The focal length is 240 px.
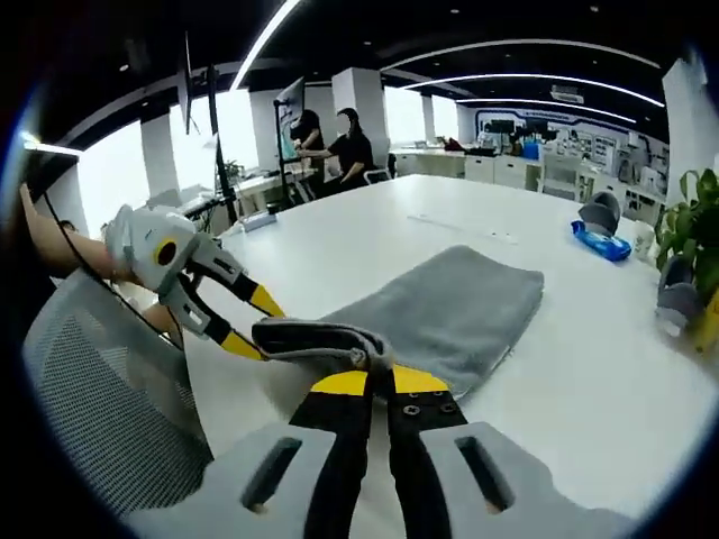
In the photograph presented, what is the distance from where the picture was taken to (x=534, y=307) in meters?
0.249

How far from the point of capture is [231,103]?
3120 mm

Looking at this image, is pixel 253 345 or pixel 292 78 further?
pixel 292 78

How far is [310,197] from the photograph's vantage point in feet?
8.117

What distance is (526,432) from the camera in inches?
4.98

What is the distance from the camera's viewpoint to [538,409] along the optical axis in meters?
0.142

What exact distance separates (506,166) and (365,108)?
10.154 feet

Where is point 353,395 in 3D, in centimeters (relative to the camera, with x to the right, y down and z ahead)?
(-0.7, 5.0, 7.9)

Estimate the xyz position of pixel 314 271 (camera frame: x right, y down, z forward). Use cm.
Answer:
(-10.3, 1.7, 40.6)

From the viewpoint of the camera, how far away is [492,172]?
2320 mm

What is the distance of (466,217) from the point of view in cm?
57.5

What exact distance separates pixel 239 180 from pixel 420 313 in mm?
3328

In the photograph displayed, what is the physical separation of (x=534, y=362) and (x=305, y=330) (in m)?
0.226

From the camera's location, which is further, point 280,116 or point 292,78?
point 292,78

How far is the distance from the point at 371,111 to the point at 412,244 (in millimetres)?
4654

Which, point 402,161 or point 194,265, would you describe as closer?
point 194,265

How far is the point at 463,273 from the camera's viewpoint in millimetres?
320

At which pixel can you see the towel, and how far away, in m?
(449,309), 0.264 m
